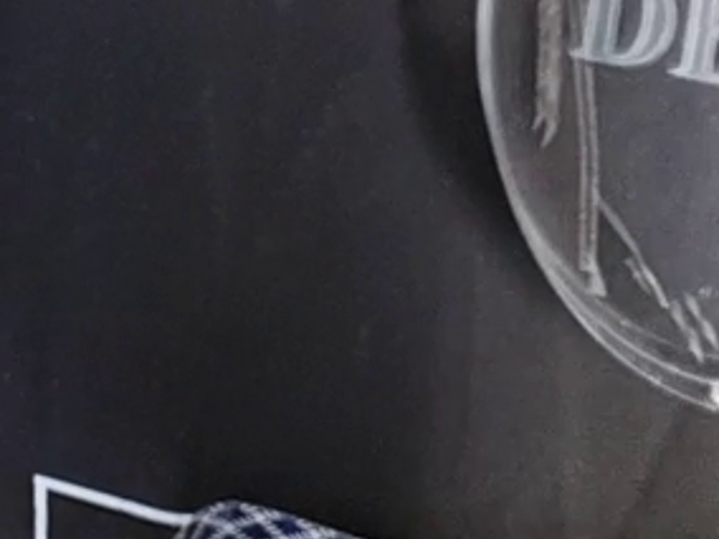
Guess how far point (183, 277) is from the lens. Reply in plain English.
Estimated at 7.7cm.
Is it more than 17cm from the camera to point (305, 302)?
No.
What's the z-distance of point (411, 158) from the camera? Reply in plain English.
7.2cm, roughly.
